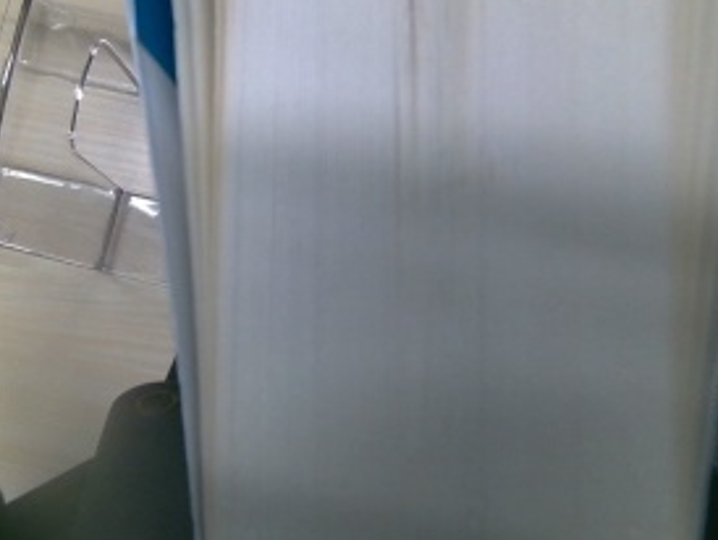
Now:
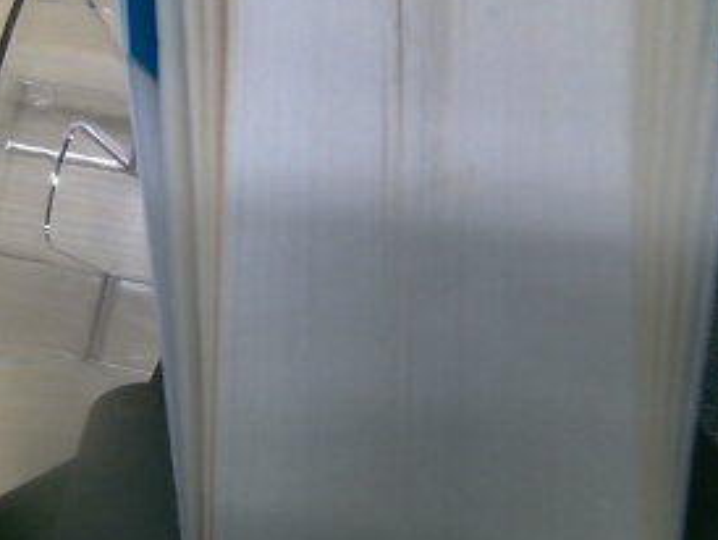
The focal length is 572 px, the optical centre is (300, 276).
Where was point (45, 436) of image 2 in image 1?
[62, 336]
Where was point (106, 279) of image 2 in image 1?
[119, 194]
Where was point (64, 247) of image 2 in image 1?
[83, 161]
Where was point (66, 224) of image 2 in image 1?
[83, 141]
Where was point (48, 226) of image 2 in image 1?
[65, 143]
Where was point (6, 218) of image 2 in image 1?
[26, 135]
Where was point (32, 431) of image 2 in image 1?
[50, 331]
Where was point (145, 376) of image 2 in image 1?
[155, 284]
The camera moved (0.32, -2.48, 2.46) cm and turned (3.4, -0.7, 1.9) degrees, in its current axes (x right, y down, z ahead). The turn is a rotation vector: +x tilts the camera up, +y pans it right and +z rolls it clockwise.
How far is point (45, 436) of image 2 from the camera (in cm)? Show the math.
Same point in image 1: (62, 336)
Lens distortion: small
Corrected for the turn = (62, 336) rotated by (-3.4, 0.7, -1.9) degrees = (71, 378)
Parallax in y = 378 − 436 = -58 px
Pixels from centre = 378 − 276 = 102 px
Depth = (focal length × move down − pixels from centre × move ahead) ÷ parallax = (572 × (-2.48) − 102 × 2.46) ÷ (-58) = (-1418.56 − 250.92) ÷ (-58) = -1669.48 ÷ (-58) = 28.8 cm
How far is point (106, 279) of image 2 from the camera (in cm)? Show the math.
Same point in image 1: (119, 194)
Lens distortion: small
Corrected for the turn = (119, 194) rotated by (-3.4, 0.7, -1.9) degrees = (126, 234)
Parallax in y = 234 − 279 = -45 px
Pixels from centre = 234 − 276 = -42 px
Depth = (focal length × move down − pixels from centre × move ahead) ÷ parallax = (572 × (-2.48) − (-42) × 2.46) ÷ (-45) = (-1418.56 − (-103.32)) ÷ (-45) = -1315.24 ÷ (-45) = 29.2 cm
